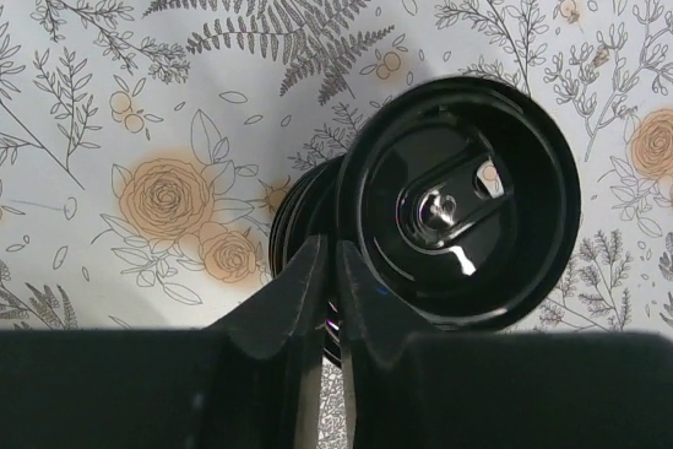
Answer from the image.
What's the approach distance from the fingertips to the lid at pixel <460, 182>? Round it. Ignoring sideways offset, the lid at pixel <460, 182> is ahead of the fingertips along the gripper's axis by 3 cm.
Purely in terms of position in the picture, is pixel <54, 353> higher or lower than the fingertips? In the picture, pixel <54, 353> appears lower than the fingertips.
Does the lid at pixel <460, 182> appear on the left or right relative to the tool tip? To bring the tool in line with the lid at pixel <460, 182>, nudge it right.
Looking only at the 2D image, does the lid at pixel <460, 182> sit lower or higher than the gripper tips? In the 2D image, the lid at pixel <460, 182> appears higher than the gripper tips.
